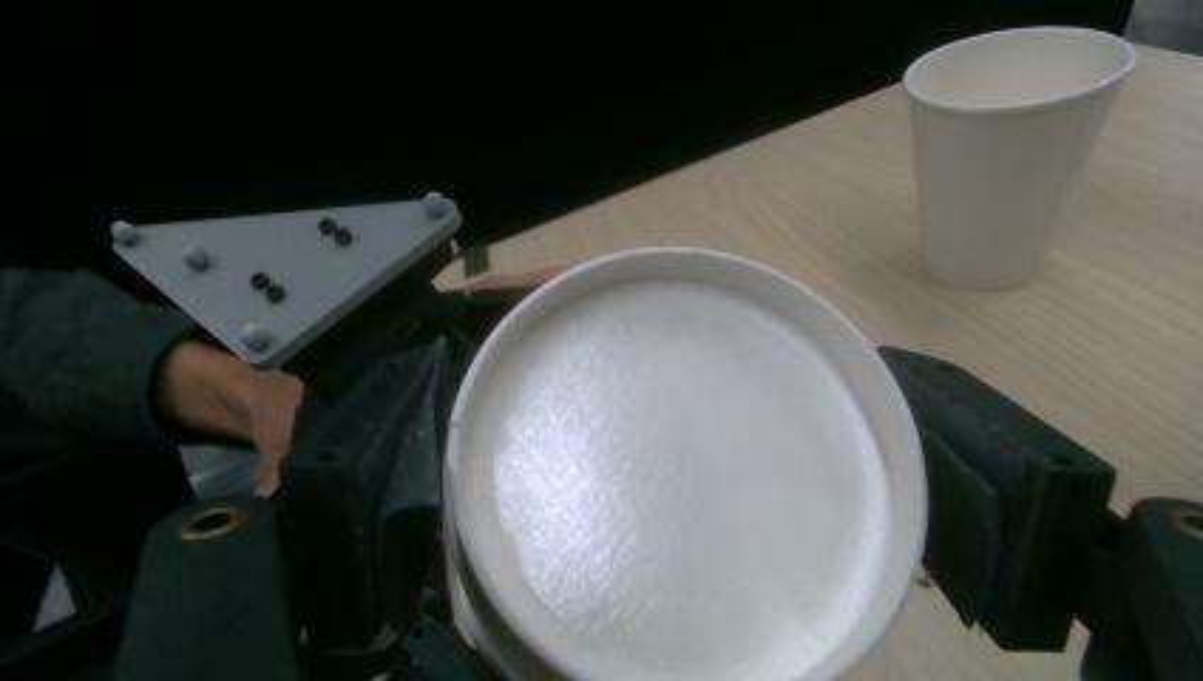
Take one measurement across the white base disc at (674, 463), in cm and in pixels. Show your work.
Physical span ≈ 6.2 cm
Endpoints: (446, 463), (923, 463)
Span in pixels = 923 - 446 = 477 px
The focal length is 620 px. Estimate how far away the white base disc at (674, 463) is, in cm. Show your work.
Distance = focal length × physical span / span in pixels = 620 × 6.2 / 477 = 8.1 cm
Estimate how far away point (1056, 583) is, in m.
0.070
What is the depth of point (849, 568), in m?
0.079
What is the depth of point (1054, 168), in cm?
27.2
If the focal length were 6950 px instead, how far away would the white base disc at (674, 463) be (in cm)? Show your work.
Distance = focal length × physical span / span in pixels = 6950 × 6.2 / 477 = 90.3 cm
